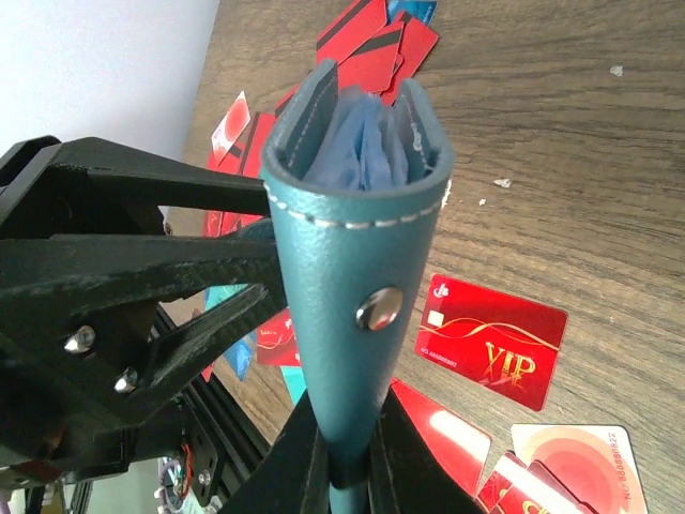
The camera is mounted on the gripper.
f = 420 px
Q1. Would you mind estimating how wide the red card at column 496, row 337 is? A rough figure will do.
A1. 2 inches

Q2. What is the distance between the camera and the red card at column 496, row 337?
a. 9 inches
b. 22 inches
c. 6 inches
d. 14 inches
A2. a

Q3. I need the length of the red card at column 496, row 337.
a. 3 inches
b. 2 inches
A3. a

